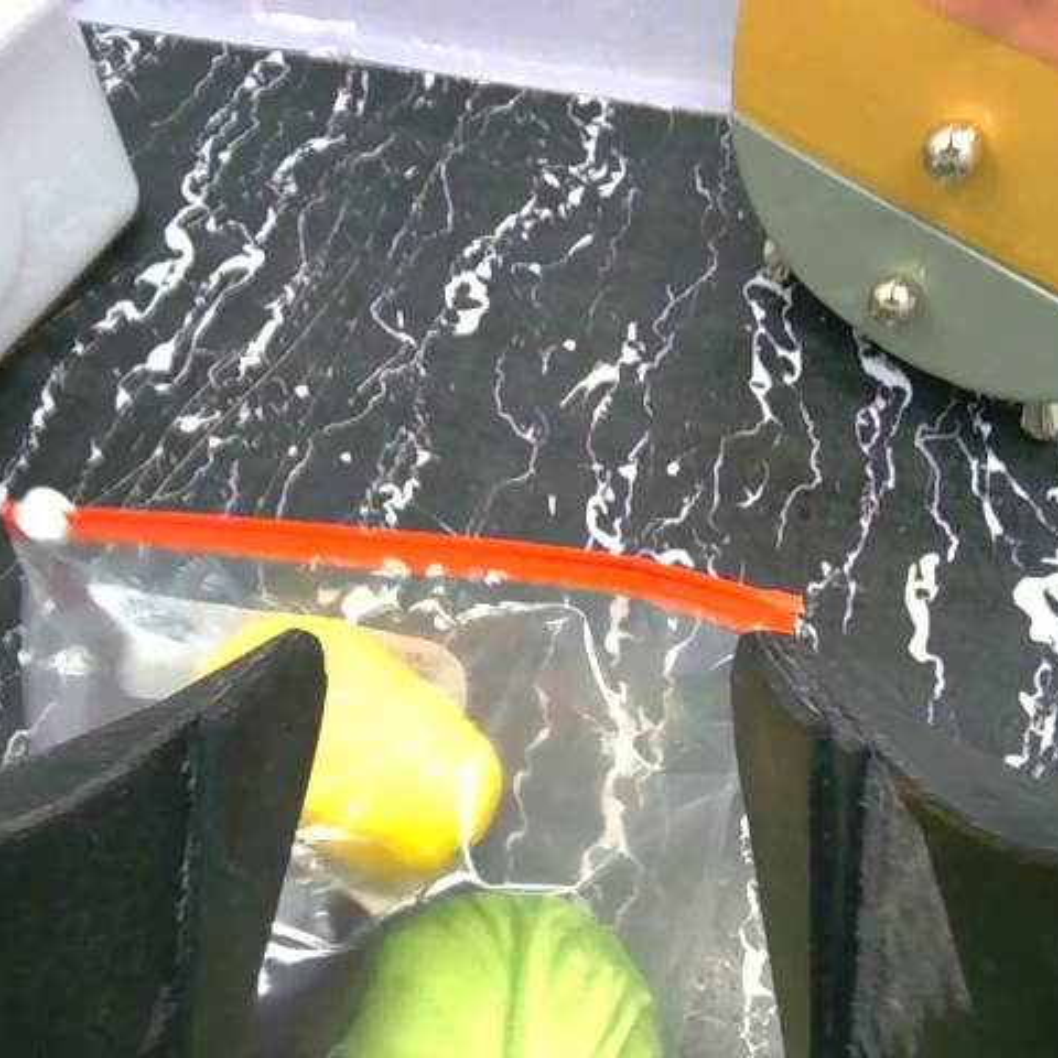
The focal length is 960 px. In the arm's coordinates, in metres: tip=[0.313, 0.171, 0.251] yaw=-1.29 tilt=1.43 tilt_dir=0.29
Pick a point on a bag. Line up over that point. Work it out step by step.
Bag: at (521, 794)
Spot straight below the gripper: (585, 923)
Offset right in the picture ≈ -0.025 m
Offset up in the picture ≈ 0.048 m
Picture right, in the arm's axes = (cos(yaw), sin(yaw)) = (cos(-1.29), sin(-1.29)) = (0.277, -0.961)
Picture up, in the arm's axes = (-sin(yaw), cos(yaw)) = (0.961, 0.277)
Move = offset right · picture right + offset up · picture up = -0.025 · (0.277, -0.961) + 0.048 · (0.961, 0.277) = (0.039, 0.037) m
Goal = tip + move = (0.313, 0.171) + (0.039, 0.037) = (0.352, 0.208) m
Length of the move = √(0.039² + 0.037²) = 0.054 m
Lined up to begin with (within 0.02 m)? 0.054 ≥ 0.02, so no
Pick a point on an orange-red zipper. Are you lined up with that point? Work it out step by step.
Orange-red zipper: at (743, 607)
Spot straight below the gripper: (585, 923)
Offset right in the picture ≈ 0.068 m
Offset up in the picture ≈ 0.122 m
Picture right, in the arm's axes = (cos(yaw), sin(yaw)) = (cos(-1.29), sin(-1.29)) = (0.277, -0.961)
Picture up, in the arm's axes = (-sin(yaw), cos(yaw)) = (0.961, 0.277)
Move = offset right · picture right + offset up · picture up = 0.068 · (0.277, -0.961) + 0.122 · (0.961, 0.277) = (0.136, -0.032) m
Goal = tip + move = (0.313, 0.171) + (0.136, -0.032) = (0.449, 0.139) m
Length of the move = √(0.136² + (-0.032)²) = 0.140 m
Lined up (within 0.02 m)? 0.140 ≥ 0.02, so no
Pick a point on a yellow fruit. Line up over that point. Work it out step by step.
Yellow fruit: at (404, 770)
Spot straight below the gripper: (585, 923)
Offset right in the picture ≈ -0.054 m
Offset up in the picture ≈ 0.033 m
Picture right, in the arm's axes = (cos(yaw), sin(yaw)) = (cos(-1.29), sin(-1.29)) = (0.277, -0.961)
Picture up, in the arm's axes = (-sin(yaw), cos(yaw)) = (0.961, 0.277)
Move = offset right · picture right + offset up · picture up = -0.054 · (0.277, -0.961) + 0.033 · (0.961, 0.277) = (0.017, 0.061) m
Goal = tip + move = (0.313, 0.171) + (0.017, 0.061) = (0.330, 0.232) m
Length of the move = √(0.017² + 0.061²) = 0.063 m
Lined up to begin with (within 0.02 m)? 0.063 ≥ 0.02, so no
